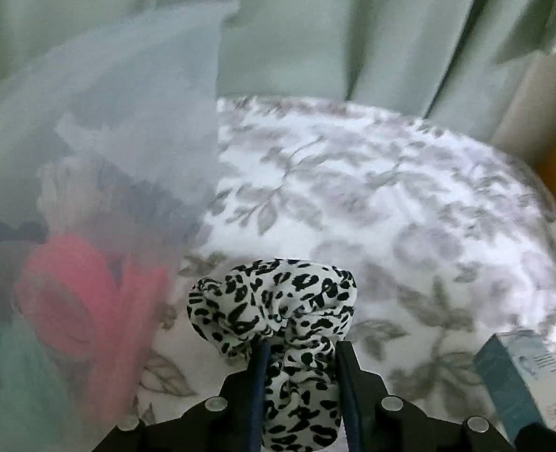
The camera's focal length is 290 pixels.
- Less than 72cm from the camera: is that where the spot at [397, 144] is?
1: No
2: Yes
- 2
- When you look at this picture and think about how far things are from the camera, which would you say is nearer, the spot at [383, 294] or the spot at [400, 366]?
1: the spot at [383, 294]
2: the spot at [400, 366]
- 2
- From this vantage point, how far off is the spot at [261, 211]?
1: 23.3cm
2: 15.5cm
3: 34.8cm
4: 52.2cm
- 1
- How far back from the lens is the spot at [133, 331]?
1: 14.4cm
2: 7.1cm
- 1
- How far is the spot at [243, 234] from where the picture was taken?
1: 21.6cm
2: 35.4cm
- 1
- how far the spot at [103, 421] from the spot at [133, 331]
1: 5.6cm
2: 2.9cm
3: 10.9cm
- 1
- The spot at [400, 366] and the spot at [383, 294]: distance?
1: 5.1cm
2: 2.7cm
- 1
